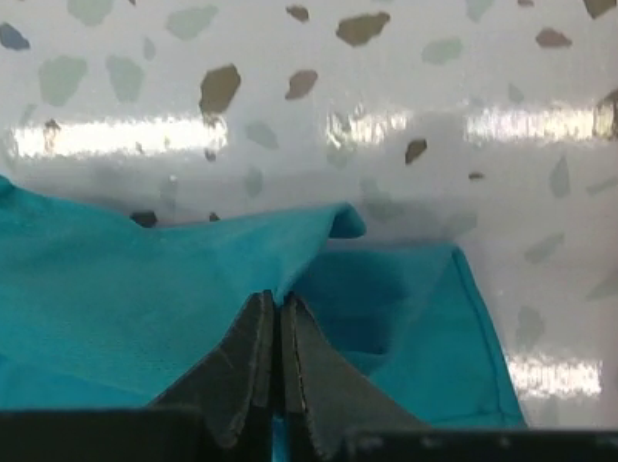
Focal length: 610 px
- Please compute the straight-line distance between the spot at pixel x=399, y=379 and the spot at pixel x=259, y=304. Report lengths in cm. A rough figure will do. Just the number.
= 11
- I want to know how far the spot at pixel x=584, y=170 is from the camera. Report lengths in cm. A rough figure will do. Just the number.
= 21
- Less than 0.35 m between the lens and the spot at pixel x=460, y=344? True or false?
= True
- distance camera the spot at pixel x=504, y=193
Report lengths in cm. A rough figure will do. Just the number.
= 22
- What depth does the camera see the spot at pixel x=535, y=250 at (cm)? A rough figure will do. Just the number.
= 22
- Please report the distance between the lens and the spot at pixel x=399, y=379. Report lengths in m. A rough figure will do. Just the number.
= 0.23
